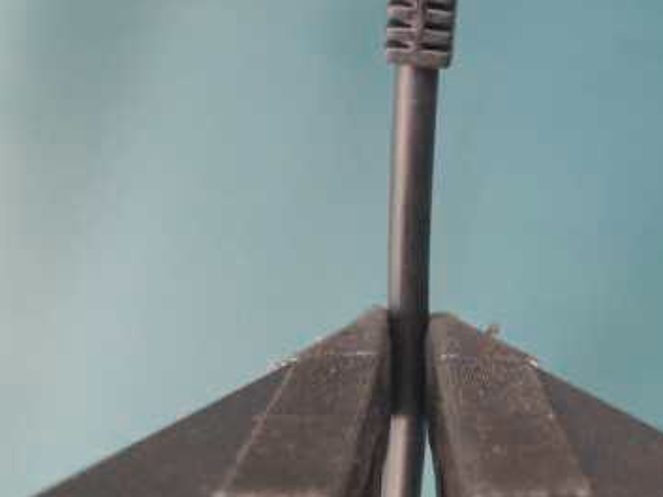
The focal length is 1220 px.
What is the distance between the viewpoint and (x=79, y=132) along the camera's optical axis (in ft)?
1.001

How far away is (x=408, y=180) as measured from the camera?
0.155 metres

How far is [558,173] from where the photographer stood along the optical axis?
0.991ft

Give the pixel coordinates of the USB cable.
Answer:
[412, 182]

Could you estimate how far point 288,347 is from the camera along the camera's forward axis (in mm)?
332

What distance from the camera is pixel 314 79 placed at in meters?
0.294

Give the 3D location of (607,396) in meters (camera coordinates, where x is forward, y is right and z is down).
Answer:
(0.332, 0.076, 0.041)

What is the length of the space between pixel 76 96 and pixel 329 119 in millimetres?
61

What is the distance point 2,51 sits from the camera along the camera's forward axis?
11.65 inches

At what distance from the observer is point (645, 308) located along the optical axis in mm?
319

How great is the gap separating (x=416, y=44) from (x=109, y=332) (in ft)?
0.658

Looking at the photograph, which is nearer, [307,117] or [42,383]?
[307,117]

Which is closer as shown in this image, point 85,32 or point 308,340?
point 85,32

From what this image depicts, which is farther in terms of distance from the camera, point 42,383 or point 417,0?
point 42,383

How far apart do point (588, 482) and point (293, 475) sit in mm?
21

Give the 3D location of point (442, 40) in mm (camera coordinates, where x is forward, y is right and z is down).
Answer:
(152, 14, -26)

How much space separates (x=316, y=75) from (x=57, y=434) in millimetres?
133

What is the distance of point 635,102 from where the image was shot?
292 millimetres
